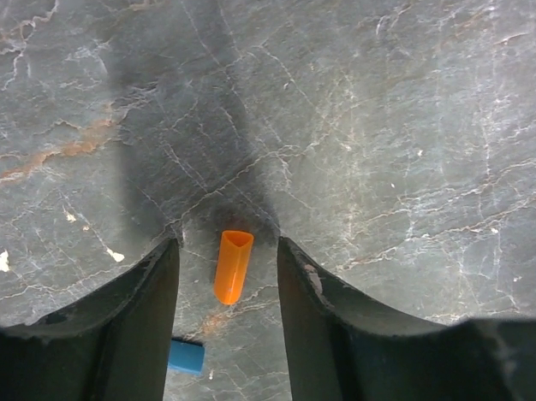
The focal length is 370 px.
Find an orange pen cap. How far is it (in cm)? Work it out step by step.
Position in the image: (237, 240)
Edge pixels: (217, 264), (246, 270)
Size in the image = sqrt((246 - 217)**2 + (270 - 264)**2) = 30 px
Physical size ~ 1.2 cm
Depth = focal length * physical size / size in the image = 370 * 1.2 / 30 = 14.8 cm
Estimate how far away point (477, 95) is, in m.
0.131
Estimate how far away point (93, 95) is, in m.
0.124
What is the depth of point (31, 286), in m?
0.159
